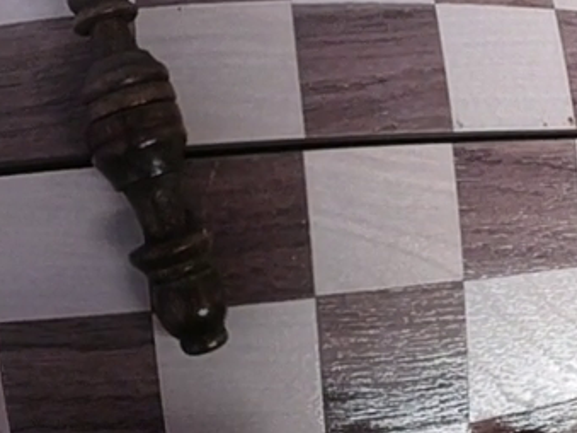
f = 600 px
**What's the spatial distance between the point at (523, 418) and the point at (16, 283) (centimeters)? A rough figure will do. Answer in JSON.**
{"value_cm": 11}

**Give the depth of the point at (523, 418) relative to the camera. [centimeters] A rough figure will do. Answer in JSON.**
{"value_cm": 12}

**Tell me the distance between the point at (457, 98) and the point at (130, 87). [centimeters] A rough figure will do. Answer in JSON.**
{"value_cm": 7}

